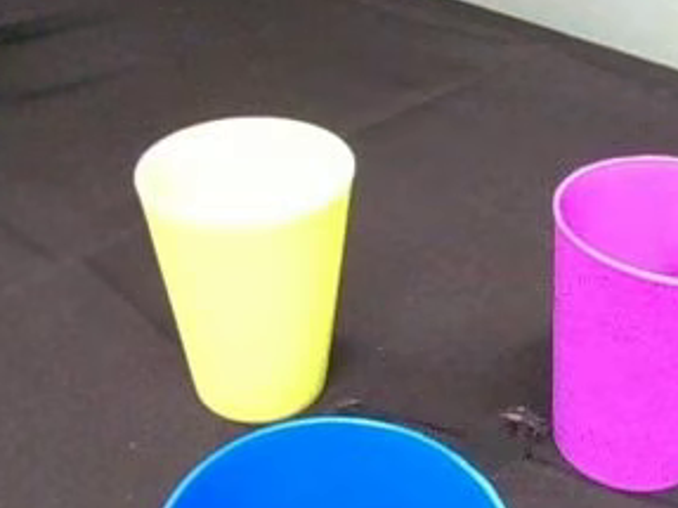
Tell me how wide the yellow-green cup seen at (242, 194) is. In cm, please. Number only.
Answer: 5.1
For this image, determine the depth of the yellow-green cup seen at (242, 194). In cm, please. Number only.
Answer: 30.2
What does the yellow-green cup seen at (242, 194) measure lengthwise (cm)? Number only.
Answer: 9.6
